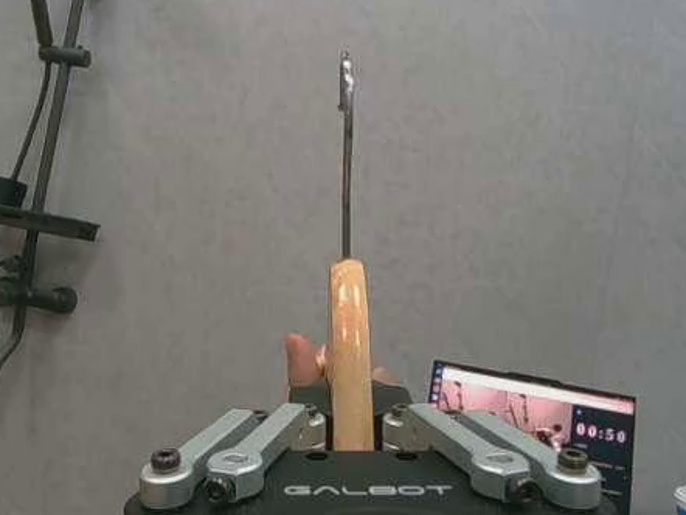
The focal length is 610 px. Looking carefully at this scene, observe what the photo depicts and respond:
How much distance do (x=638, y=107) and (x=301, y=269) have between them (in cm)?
73.3

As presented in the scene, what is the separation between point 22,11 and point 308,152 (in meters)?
0.746

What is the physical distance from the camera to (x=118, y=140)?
4.308ft

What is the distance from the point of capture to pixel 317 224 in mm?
1260

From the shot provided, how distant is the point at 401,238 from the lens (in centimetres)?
124.0

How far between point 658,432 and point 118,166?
4.012 feet

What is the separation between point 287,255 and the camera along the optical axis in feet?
4.148

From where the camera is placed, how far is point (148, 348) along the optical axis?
1290mm

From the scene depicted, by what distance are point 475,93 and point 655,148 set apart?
359mm

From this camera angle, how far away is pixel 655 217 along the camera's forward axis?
3.900 ft

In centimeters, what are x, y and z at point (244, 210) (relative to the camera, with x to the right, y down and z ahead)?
(-20.8, -10.0, 127.8)

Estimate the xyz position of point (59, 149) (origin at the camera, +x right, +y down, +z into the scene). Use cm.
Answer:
(-63.3, -24.1, 133.0)

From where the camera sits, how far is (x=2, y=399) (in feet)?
4.334

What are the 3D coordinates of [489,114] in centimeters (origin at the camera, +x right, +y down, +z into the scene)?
(29.3, -28.8, 122.9)

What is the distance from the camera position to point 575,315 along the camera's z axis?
1.199 metres

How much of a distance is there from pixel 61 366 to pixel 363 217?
739 millimetres

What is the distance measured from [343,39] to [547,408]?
32.15 inches

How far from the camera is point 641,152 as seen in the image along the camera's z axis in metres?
1.195
